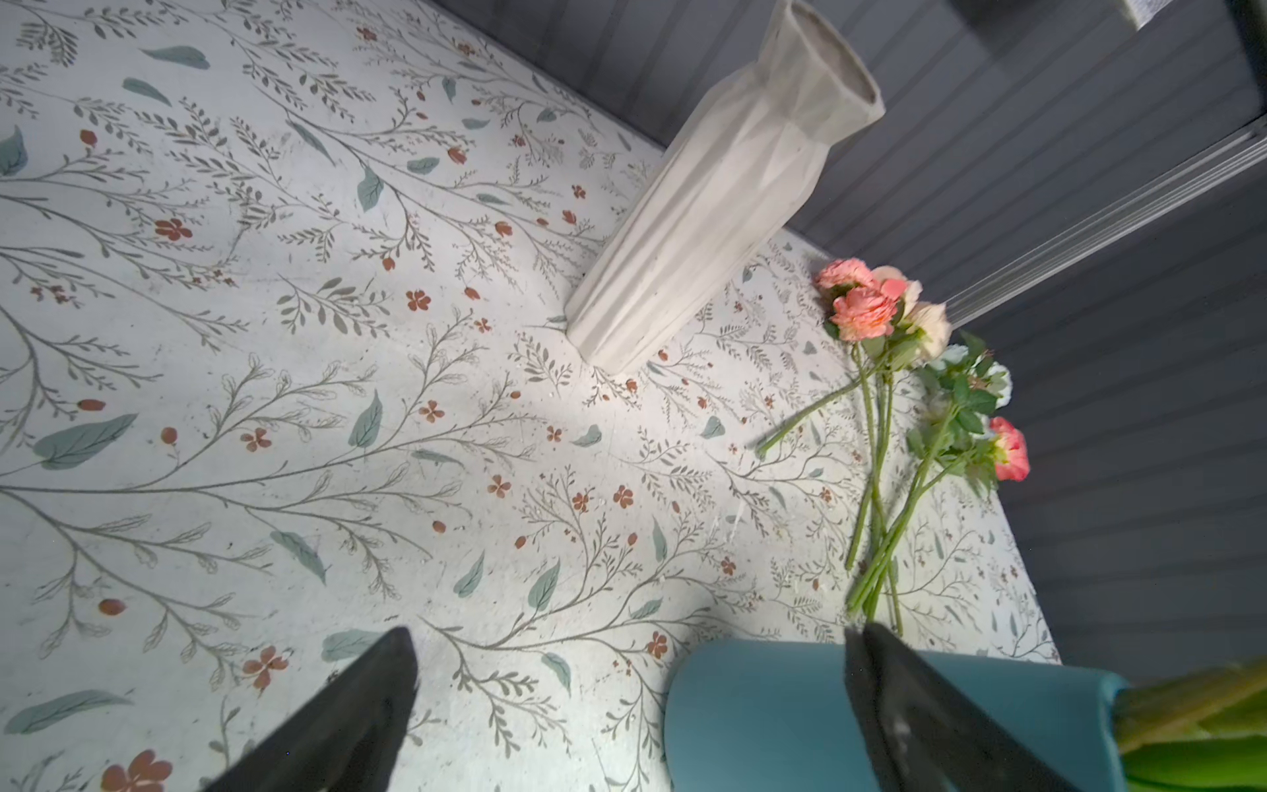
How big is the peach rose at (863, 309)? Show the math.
Physical size ≈ 6.5 cm
Opposite edges: (863, 286), (863, 339)
Apparent size = 339 − 286 = 53 px
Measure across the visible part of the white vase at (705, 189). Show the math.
Physical size ≈ 7.3 cm
Opposite edges: (664, 157), (768, 239)
Apparent size = √((768 − 664)² + (239 − 157)²) = 132 px
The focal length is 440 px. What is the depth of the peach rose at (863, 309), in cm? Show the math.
Distance from the camera = focal length × physical size / apparent size = 440 × 6.5 / 53 = 54.0 cm
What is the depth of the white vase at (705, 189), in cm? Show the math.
Distance from the camera = focal length × physical size / apparent size = 440 × 7.3 / 132 = 24.3 cm
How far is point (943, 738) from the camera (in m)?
0.067
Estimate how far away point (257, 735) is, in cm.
19.2
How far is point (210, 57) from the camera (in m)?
0.303
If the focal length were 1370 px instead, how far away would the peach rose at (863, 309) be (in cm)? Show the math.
Distance from the camera = focal length × physical size / apparent size = 1370 × 6.5 / 53 = 168.0 cm
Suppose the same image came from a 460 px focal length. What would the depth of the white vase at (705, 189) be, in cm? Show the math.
Distance from the camera = focal length × physical size / apparent size = 460 × 7.3 / 132 = 25.4 cm
